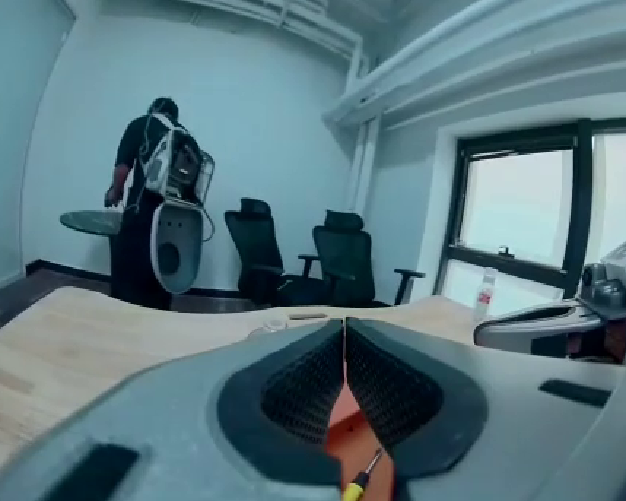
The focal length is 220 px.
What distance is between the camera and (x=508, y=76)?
29.44 inches

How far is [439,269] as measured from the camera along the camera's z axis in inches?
61.68

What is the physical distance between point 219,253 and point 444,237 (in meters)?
1.95

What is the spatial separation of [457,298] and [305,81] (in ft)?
8.17

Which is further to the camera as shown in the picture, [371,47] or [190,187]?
[371,47]

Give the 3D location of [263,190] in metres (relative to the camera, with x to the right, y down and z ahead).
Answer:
(-0.482, -0.561, 2.039)

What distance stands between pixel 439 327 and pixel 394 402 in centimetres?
69.7

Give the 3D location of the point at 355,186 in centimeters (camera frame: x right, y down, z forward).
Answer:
(38.9, -58.9, 194.4)

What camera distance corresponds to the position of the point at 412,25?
4.158 feet

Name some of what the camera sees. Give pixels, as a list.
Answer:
- screwdriver (359,491)

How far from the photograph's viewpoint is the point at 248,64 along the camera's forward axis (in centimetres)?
166.2

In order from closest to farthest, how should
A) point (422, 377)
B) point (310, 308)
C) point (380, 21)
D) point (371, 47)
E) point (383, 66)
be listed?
point (422, 377) → point (310, 308) → point (383, 66) → point (380, 21) → point (371, 47)

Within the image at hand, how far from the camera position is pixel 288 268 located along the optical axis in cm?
229.7

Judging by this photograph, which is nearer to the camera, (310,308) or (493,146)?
(310,308)

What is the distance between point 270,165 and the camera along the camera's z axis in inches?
78.80

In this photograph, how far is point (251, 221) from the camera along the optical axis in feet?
5.80

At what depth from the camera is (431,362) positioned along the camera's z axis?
0.227 ft

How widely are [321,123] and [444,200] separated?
1.48 meters
